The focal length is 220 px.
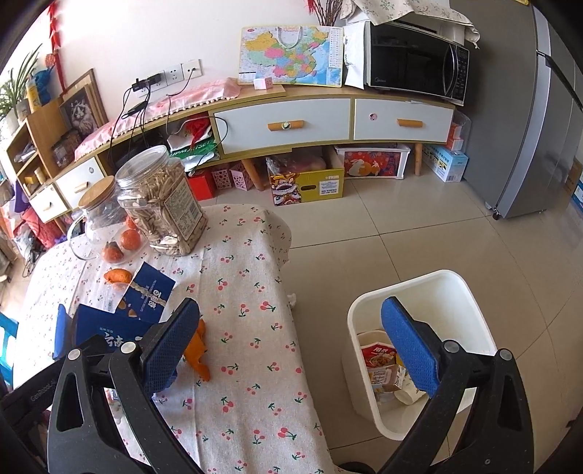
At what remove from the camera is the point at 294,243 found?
736 millimetres

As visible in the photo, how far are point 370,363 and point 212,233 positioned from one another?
0.430 meters

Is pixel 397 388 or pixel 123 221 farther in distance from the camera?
pixel 397 388

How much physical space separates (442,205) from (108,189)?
1.088m

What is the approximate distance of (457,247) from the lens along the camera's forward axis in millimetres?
658

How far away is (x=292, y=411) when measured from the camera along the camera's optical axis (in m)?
0.176

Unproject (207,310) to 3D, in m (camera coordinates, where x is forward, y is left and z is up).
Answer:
(0.255, 0.104, -0.090)

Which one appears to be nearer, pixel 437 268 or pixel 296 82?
pixel 437 268

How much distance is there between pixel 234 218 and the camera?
362 millimetres

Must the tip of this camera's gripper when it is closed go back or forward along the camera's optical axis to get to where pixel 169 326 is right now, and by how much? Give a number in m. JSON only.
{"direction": "back", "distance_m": 0.052}

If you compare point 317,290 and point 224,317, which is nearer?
point 224,317

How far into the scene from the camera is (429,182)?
912 millimetres

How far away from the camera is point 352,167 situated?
913mm

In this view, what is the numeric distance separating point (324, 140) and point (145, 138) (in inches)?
28.55

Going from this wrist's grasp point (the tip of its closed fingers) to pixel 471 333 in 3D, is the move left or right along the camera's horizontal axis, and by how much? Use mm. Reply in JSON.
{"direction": "right", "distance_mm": 301}

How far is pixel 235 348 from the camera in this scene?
0.224 metres

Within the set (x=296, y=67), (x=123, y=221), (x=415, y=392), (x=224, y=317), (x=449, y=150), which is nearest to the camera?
(x=224, y=317)

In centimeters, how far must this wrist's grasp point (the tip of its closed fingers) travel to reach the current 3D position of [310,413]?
14.7

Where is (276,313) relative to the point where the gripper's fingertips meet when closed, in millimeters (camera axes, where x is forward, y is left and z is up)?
(125, 19, -52)

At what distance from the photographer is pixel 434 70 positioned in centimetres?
51.2

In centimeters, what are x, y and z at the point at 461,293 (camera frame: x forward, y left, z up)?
(29.2, -28.7, -9.3)

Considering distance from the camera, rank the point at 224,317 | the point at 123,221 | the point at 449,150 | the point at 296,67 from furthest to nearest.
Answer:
1. the point at 449,150
2. the point at 296,67
3. the point at 123,221
4. the point at 224,317

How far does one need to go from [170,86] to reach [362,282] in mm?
1110

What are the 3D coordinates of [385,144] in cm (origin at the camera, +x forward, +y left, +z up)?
(84.2, -40.1, 39.8)

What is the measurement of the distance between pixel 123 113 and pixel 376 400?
1270mm

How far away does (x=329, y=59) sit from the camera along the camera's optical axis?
0.662m

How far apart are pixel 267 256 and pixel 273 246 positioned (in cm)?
2.8
